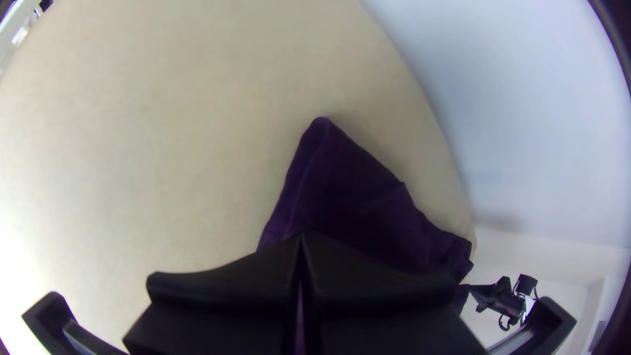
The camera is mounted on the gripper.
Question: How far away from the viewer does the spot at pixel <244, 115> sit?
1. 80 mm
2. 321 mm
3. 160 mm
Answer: 3

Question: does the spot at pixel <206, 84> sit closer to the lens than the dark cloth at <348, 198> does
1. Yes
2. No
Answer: 1

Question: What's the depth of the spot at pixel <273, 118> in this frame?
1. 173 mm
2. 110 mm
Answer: 1

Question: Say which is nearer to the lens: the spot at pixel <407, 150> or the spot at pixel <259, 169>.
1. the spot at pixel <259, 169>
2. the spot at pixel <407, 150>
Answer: 1

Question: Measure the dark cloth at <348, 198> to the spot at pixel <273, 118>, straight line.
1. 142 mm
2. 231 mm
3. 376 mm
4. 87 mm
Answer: 4

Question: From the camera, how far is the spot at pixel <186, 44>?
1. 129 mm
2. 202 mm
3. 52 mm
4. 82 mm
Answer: 1

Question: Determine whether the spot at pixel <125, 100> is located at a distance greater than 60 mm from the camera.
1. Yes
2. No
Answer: 1

